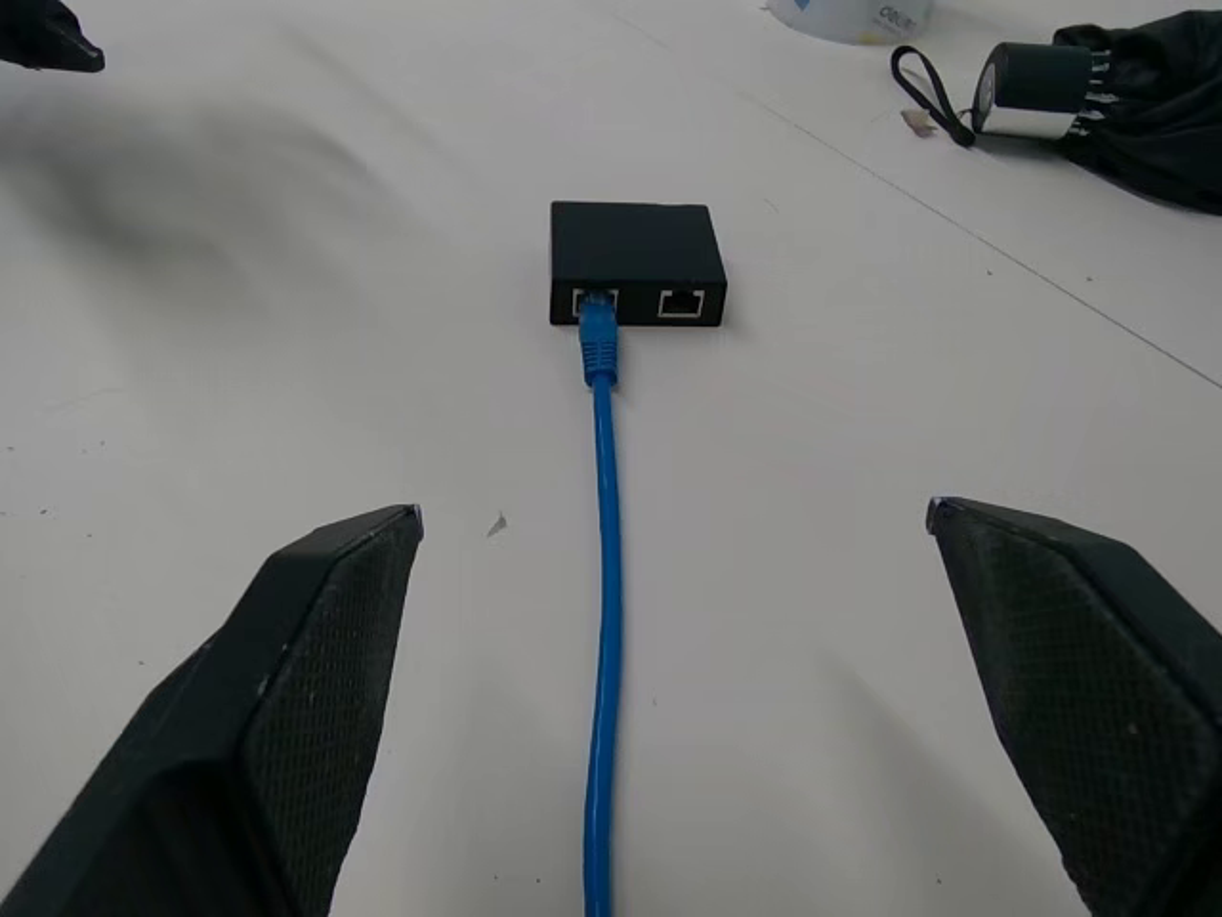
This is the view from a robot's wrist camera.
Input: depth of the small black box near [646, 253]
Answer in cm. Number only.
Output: 23.6
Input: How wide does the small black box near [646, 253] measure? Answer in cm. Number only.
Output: 5.2
